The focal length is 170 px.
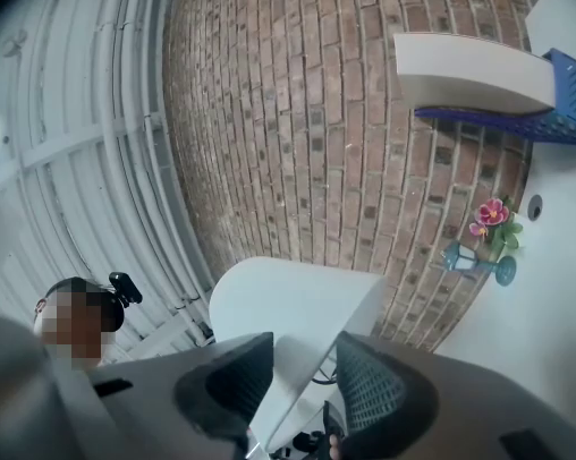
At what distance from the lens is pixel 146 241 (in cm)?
111.1

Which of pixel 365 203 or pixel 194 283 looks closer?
pixel 365 203

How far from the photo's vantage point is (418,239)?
0.411m

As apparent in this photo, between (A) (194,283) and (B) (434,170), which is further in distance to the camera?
(A) (194,283)

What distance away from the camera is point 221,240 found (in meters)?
1.153

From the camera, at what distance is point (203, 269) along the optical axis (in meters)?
1.691

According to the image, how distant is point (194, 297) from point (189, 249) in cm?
45.7

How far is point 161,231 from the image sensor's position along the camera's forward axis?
116.8cm

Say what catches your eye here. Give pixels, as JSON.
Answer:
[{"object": "shade", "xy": [295, 298]}]

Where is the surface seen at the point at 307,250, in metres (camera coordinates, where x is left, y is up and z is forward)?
(-0.081, -0.086, 0.700)

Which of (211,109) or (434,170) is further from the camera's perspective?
(211,109)

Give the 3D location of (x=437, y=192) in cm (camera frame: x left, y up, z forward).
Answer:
(-37.3, 10.8, 34.4)

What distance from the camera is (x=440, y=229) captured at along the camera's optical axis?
364 mm

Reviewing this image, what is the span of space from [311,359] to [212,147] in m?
0.981

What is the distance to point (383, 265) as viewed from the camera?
510mm

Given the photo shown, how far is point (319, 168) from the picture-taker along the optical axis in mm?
534

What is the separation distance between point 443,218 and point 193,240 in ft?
5.795

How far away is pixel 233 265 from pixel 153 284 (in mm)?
1056
